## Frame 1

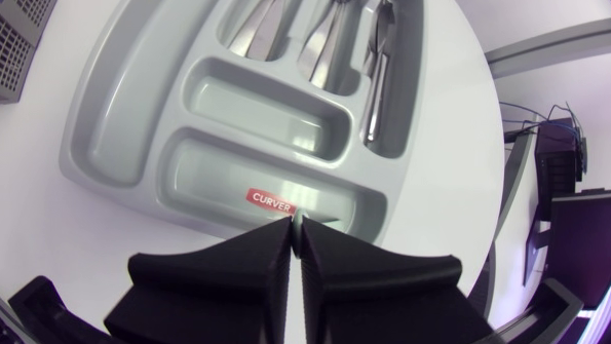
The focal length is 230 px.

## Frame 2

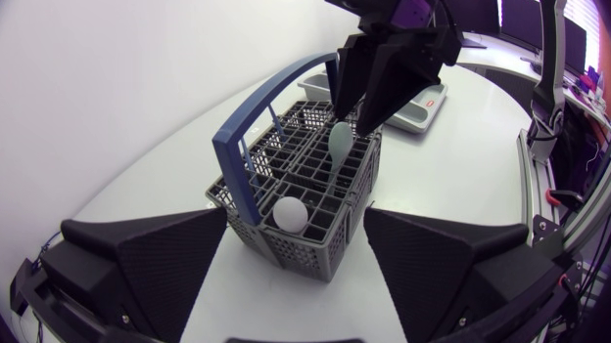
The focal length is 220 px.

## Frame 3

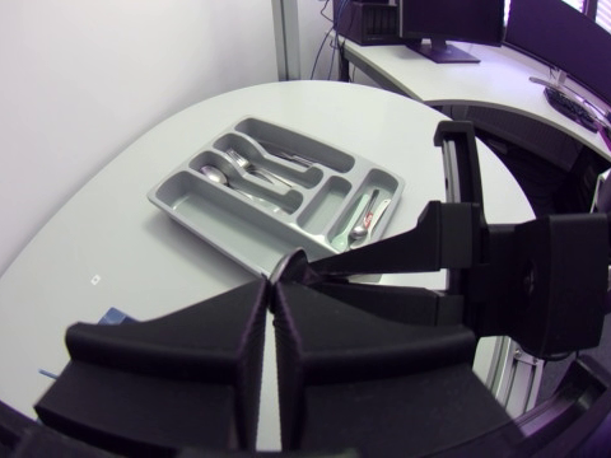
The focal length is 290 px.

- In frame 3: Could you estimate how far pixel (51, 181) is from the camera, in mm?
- I'd estimate 461 millimeters.
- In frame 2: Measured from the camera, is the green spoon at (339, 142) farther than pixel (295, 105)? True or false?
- false
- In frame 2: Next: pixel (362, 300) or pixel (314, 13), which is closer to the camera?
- Pixel (362, 300), it seems.
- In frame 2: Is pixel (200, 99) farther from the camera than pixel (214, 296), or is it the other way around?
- Pixel (200, 99), I'd say.
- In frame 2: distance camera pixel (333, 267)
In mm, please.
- Roughly 241 millimeters.
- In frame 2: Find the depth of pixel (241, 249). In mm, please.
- It's 306 millimeters away.
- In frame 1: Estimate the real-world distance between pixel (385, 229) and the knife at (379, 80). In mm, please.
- Estimated: 157 millimeters.
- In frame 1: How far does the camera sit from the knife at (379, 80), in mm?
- I'd estimate 234 millimeters.
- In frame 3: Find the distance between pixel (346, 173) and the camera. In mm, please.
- Depth: 481 millimeters.
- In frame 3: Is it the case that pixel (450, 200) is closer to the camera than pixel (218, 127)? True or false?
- true
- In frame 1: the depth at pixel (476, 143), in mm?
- 331 millimeters from the camera.
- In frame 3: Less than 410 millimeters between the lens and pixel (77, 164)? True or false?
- false
